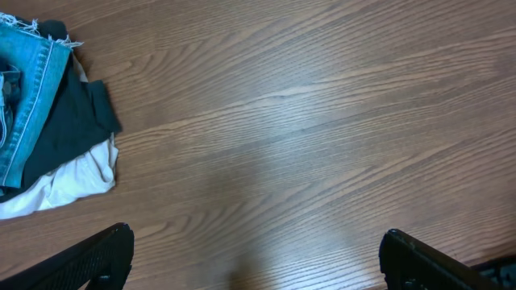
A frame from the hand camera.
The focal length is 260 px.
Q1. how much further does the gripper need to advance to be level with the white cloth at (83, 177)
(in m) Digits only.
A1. 0.274

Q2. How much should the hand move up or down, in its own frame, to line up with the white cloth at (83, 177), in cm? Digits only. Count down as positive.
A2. 15.3

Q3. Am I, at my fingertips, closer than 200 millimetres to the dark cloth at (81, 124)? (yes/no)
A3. no

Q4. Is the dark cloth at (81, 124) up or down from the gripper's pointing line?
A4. down

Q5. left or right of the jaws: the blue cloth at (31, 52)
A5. left

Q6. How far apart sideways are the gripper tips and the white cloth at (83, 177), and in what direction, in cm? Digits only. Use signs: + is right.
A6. -27.7

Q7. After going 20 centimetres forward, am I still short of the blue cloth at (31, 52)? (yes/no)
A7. yes

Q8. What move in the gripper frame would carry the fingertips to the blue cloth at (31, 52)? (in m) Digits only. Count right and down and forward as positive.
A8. (-0.316, -0.030, 0.308)

